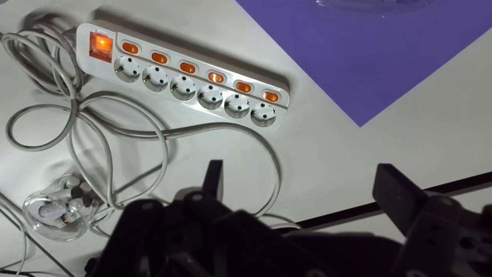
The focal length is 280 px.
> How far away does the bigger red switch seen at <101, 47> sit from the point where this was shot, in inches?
15.5 in.
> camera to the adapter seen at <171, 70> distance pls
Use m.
0.404 m.
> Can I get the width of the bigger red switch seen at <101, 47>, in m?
0.031 m.
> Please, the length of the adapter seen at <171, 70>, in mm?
313 mm.
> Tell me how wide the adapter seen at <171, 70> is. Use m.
0.078 m.
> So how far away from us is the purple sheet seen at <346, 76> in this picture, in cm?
43.2 cm.
